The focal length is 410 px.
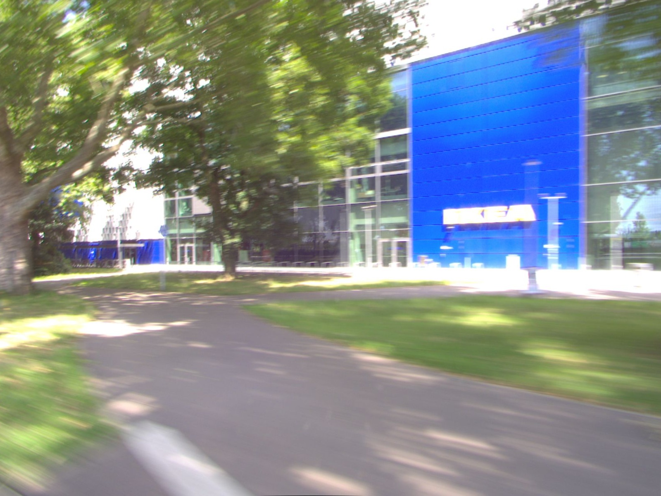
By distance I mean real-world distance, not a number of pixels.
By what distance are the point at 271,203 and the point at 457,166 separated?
14.1 meters

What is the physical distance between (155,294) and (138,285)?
6826 millimetres

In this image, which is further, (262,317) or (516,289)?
(516,289)

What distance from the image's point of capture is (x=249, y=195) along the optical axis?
23336 mm

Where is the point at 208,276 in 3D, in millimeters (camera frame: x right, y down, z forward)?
(-9164, 2023, 29801)

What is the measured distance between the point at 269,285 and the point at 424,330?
14.1 m

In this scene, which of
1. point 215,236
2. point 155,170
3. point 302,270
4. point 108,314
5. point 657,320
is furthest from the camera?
point 302,270

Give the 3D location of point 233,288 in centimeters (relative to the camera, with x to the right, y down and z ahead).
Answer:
(-470, 190, 1936)

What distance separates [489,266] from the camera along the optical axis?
28744 millimetres

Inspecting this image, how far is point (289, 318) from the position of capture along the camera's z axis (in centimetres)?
902

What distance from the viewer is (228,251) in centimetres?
2642

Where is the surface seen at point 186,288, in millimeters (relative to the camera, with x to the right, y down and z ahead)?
(-7183, 1950, 19771)

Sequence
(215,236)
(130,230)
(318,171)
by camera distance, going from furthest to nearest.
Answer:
(130,230)
(215,236)
(318,171)

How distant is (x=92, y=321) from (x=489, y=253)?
25554mm

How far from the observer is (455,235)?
29.9 meters

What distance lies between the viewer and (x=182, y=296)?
653 inches

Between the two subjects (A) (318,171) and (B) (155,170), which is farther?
(B) (155,170)

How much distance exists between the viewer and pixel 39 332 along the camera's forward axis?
7.78 meters

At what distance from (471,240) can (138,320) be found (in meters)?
24.5

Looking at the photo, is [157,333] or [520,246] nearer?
[157,333]

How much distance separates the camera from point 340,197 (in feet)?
138

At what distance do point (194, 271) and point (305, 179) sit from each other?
2224cm

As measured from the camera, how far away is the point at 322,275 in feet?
91.6
